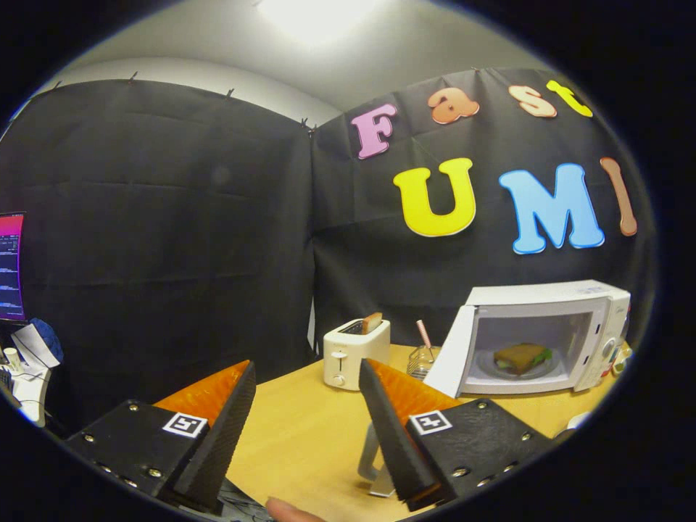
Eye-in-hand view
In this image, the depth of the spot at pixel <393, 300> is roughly 87.5 centimeters.
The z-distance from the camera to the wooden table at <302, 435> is 31.7 centimeters.
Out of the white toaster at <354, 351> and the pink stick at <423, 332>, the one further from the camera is the pink stick.
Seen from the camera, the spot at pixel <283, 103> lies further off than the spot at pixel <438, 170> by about 97.6 centimeters.
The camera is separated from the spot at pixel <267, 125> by 97.6 centimeters.
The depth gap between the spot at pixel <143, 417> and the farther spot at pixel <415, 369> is 46.4 centimeters.
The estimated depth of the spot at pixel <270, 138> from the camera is 98.3 centimeters.
